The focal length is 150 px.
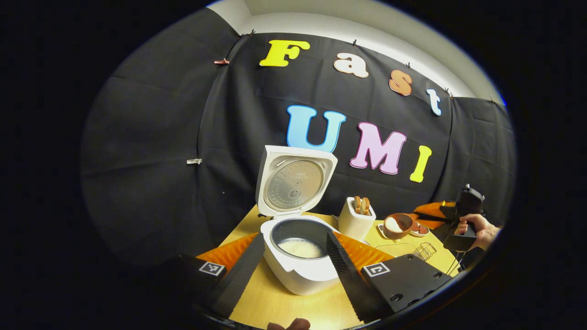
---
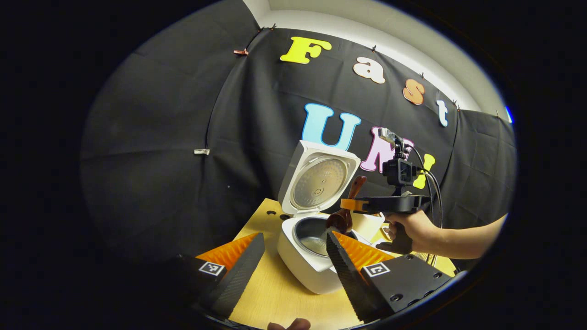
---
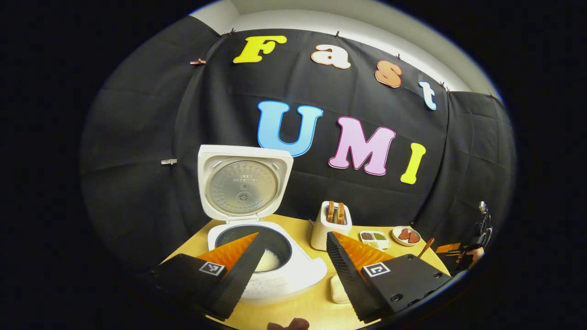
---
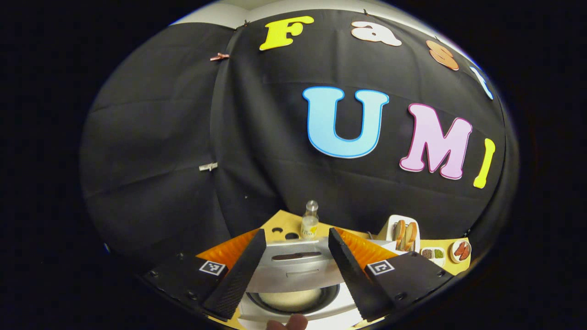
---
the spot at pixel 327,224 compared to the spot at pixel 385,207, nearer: the spot at pixel 385,207
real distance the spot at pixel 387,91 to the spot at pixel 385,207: 53.3 cm
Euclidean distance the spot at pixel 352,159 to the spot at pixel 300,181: 24.6 cm
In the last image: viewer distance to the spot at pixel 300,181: 63.2 cm
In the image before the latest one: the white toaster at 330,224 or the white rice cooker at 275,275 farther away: the white toaster
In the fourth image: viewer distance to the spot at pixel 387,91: 38.8 cm
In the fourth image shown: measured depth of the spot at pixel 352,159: 52.4 cm
